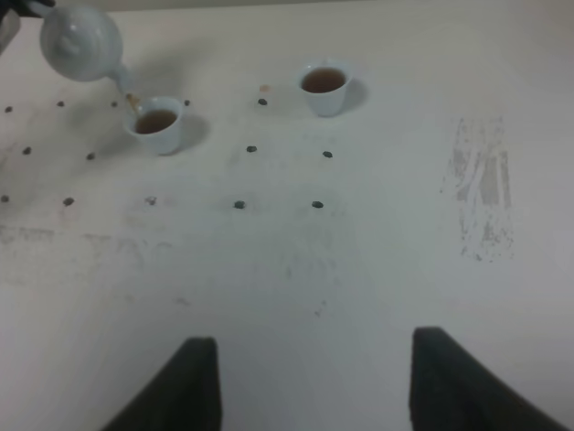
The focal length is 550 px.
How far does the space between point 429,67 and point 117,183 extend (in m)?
0.35

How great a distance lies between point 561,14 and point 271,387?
522 millimetres

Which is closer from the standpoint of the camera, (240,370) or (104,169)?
(240,370)

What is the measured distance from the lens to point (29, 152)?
1.953ft

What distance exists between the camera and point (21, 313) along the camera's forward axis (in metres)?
0.46

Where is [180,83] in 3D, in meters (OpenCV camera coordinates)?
(-0.123, -0.152, 0.640)

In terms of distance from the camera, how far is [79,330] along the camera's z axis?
17.24 inches

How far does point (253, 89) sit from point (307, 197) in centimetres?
17.9

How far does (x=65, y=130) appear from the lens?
61.2 centimetres

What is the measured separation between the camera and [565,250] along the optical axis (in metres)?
0.42

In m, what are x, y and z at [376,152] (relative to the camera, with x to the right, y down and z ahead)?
(0.084, -0.060, 0.520)

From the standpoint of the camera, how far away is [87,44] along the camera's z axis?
1.634 ft

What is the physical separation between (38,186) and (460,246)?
40.7 centimetres

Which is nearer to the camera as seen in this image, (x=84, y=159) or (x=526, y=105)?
(x=526, y=105)

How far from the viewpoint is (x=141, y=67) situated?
2.212 ft

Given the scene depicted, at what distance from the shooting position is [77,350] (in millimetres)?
426

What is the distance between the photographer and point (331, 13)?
694 millimetres

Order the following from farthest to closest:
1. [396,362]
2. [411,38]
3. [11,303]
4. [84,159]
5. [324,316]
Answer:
[411,38]
[84,159]
[11,303]
[324,316]
[396,362]

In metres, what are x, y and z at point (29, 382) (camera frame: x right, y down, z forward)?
(-0.192, 0.124, 0.415)

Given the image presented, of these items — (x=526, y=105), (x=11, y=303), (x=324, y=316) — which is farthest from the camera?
(x=526, y=105)

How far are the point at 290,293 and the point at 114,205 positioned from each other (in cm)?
20.2

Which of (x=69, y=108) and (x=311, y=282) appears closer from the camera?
(x=311, y=282)

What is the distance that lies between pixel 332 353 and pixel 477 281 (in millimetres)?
123
